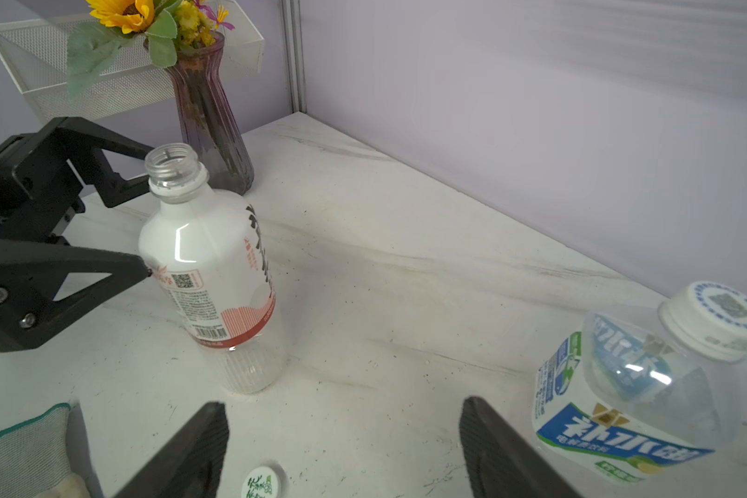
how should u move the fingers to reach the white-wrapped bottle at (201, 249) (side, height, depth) left: 8.3cm / up: 0.1cm / forward: 9.8cm
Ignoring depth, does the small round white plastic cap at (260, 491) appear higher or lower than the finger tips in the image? lower
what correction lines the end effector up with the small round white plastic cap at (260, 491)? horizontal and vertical left: 6.4cm / down: 18.8cm
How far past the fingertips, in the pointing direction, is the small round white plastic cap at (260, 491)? 7.4cm
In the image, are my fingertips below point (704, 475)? no
